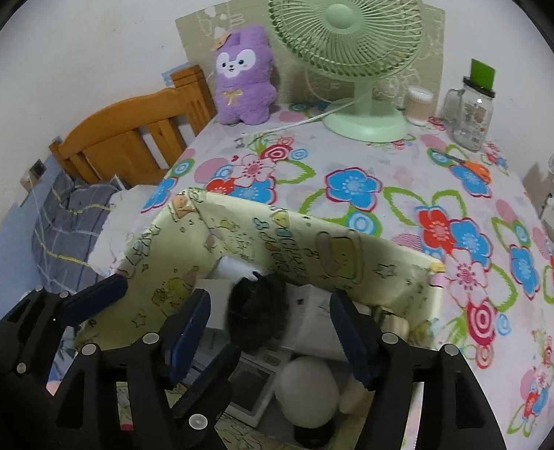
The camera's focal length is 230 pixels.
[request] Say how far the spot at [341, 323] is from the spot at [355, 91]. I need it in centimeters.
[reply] 39.5 centimeters
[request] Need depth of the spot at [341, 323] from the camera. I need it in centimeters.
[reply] 9.2 centimeters
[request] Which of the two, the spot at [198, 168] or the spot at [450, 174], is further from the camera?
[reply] the spot at [198, 168]
